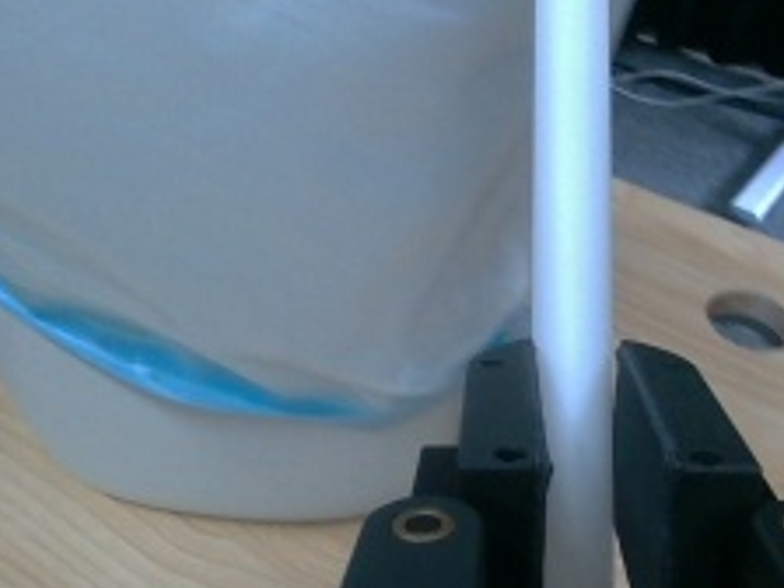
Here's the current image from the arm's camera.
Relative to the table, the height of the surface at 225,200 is 6.7 inches.
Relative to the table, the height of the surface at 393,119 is 7.2 inches.
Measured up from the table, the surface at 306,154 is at 7.1 inches.
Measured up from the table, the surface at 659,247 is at 0.0 inches.
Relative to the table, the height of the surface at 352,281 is 5.5 inches.
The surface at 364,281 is 5.5 inches above the table.
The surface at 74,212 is 6.5 inches above the table.
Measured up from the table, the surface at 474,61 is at 7.6 inches.
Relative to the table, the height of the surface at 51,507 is 0.0 inches.
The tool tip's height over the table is 7.1 inches.
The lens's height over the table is 10.4 inches.
